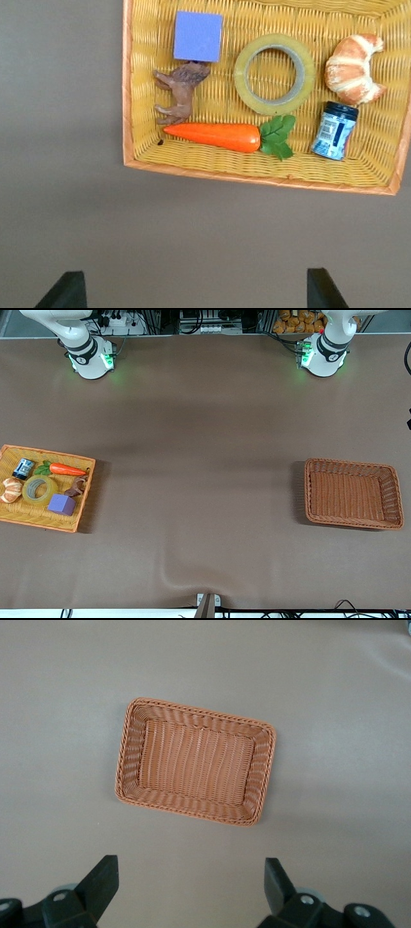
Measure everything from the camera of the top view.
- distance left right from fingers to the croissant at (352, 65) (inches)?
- 7.6 in right, more or less.
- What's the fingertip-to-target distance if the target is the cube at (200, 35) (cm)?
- That's about 38.0 cm.
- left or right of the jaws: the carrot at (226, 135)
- Going by the photo, right.
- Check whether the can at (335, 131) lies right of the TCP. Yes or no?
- yes
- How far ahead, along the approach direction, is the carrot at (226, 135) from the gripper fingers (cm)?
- 39.4 cm ahead.
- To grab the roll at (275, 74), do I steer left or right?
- Right, I think.
